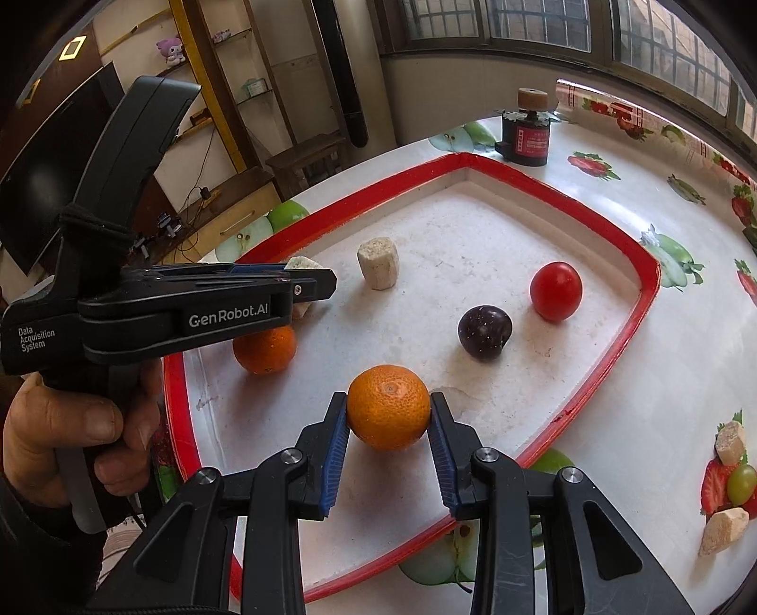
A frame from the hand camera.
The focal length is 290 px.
- Give your best guess for how wide the orange is. No need to be exact.
- 32 millimeters
- I want to know how far the orange is from the camera. No need to be exact.
- 103 millimeters
